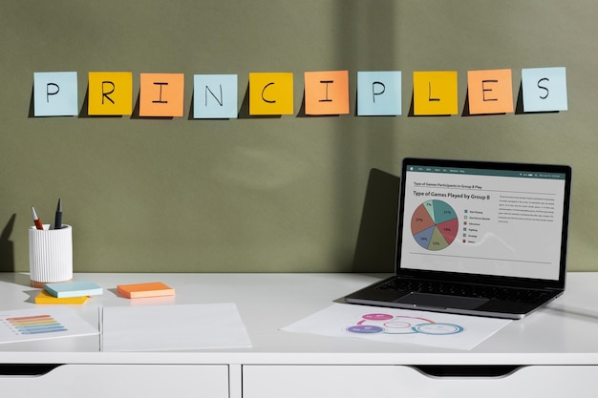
(1) What's the actual width across the white pen holder?
1: 0.03 m 2: 0.07 m
Solution: 2: 0.07 m
(2) the sticky note with letter l at pixel 436,93 broader than 0.04 m
1: Yes 2: No
Solution: 1: Yes
(3) Hey, how wide's the laptop?
1: 0.28 m 2: 0.07 m 3: 0.56 m 4: 0.14 m
Solution: 1: 0.28 m
(4) Compute the norm of the vector from the white pen holder at pixel 50,255 to the sticky note with letter l at pixel 436,93.
1: 0.43 m 2: 0.72 m
Solution: 2: 0.72 m
(5) Estimate the actual length of the laptop keyboard.
1: 0.13 m 2: 0.03 m 3: 0.06 m 4: 0.27 m
Solution: 4: 0.27 m
